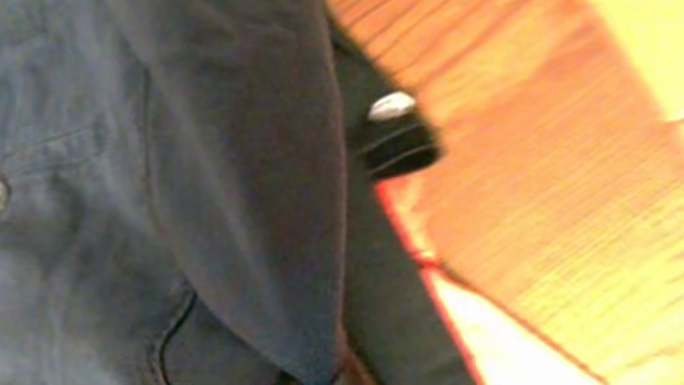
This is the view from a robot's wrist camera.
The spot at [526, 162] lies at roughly 32 centimeters from the camera.
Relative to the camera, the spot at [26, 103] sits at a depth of 26 centimeters.
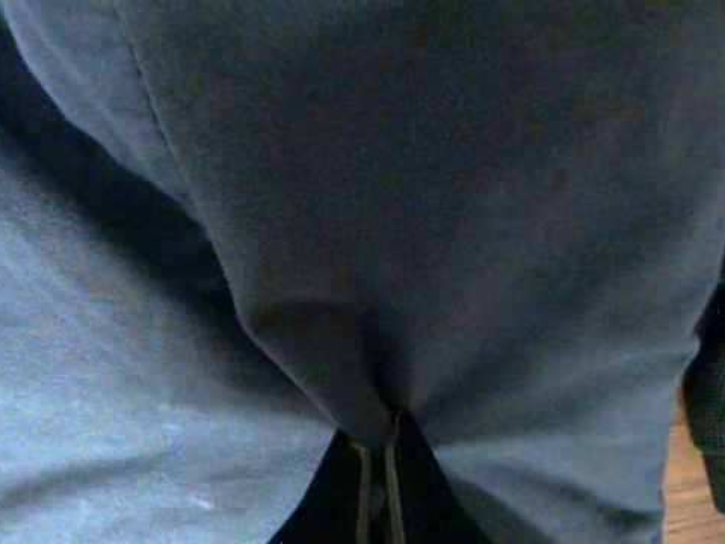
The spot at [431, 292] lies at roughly 11 centimeters from the camera.
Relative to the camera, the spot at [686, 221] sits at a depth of 10 centimeters.
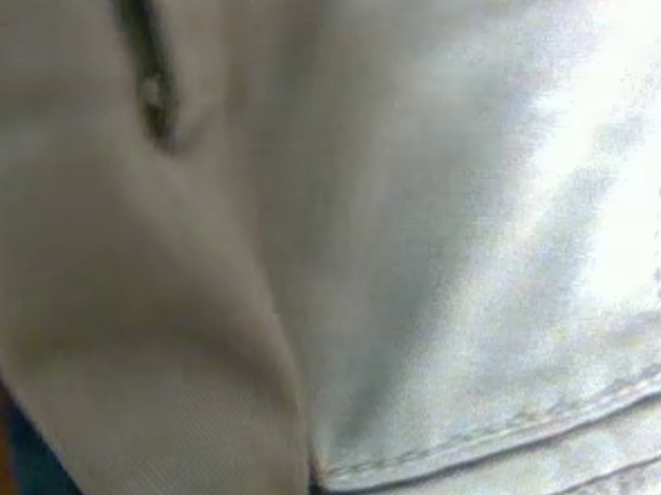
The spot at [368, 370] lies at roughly 12 centimeters from the camera.
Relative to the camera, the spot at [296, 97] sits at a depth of 12 centimeters.
